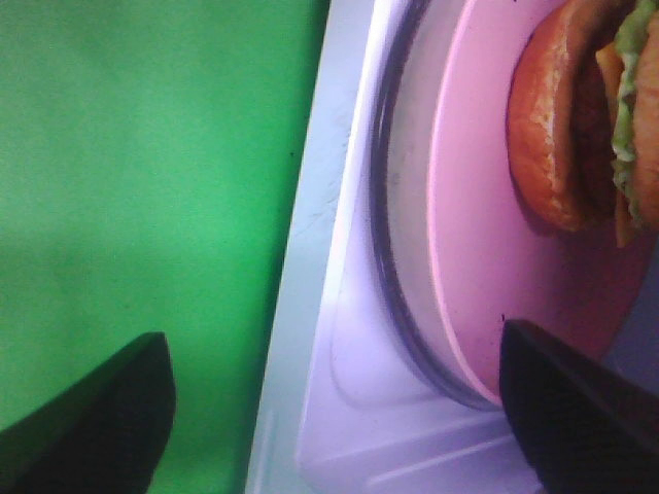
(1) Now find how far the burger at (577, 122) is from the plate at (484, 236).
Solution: 5.9 centimeters.
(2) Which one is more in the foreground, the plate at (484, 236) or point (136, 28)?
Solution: Point (136, 28).
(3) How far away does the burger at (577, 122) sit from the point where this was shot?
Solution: 21.4 centimeters.
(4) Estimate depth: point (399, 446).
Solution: 22.0 centimeters.
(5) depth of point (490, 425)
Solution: 25.5 centimeters.
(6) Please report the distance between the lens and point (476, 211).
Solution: 22.2 centimeters.
